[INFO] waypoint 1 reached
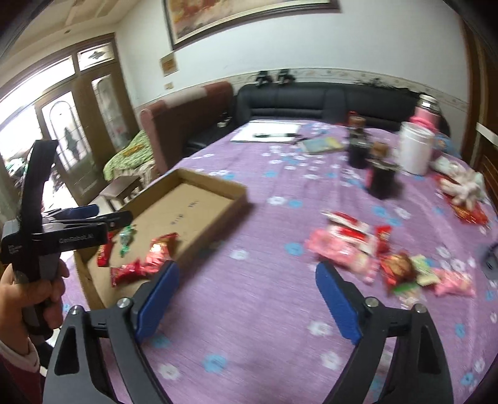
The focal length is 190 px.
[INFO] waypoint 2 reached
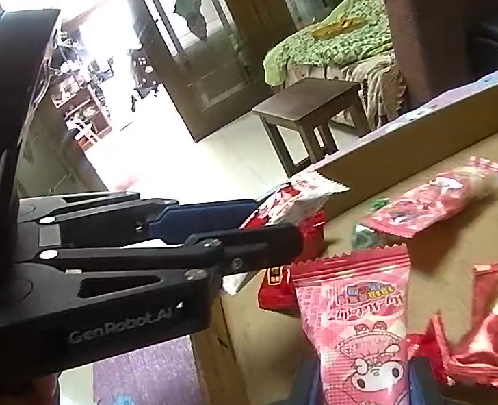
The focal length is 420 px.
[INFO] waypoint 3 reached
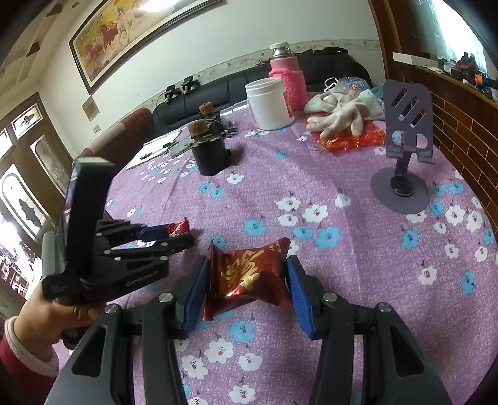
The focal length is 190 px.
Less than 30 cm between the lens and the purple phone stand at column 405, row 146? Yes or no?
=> yes
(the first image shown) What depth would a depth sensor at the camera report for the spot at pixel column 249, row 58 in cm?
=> 141.4
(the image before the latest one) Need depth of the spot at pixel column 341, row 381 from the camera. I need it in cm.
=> 10.4
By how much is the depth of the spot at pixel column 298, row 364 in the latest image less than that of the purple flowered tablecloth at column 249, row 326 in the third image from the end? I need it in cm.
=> 7.3
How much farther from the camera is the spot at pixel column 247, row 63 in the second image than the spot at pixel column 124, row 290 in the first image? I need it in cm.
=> 289.8
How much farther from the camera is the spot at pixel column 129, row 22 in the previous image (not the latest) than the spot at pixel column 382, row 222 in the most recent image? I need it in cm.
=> 260.3
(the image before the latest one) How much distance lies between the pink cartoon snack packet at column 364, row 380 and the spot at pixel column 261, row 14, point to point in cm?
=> 324.1
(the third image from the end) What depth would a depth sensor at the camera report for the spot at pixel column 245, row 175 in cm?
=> 40.6
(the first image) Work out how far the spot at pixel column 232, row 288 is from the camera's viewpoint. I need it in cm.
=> 21.6
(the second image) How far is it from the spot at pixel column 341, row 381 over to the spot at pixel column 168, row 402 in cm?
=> 15.5
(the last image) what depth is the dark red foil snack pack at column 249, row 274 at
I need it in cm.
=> 10.4
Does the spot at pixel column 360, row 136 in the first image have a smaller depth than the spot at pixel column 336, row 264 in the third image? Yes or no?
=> no
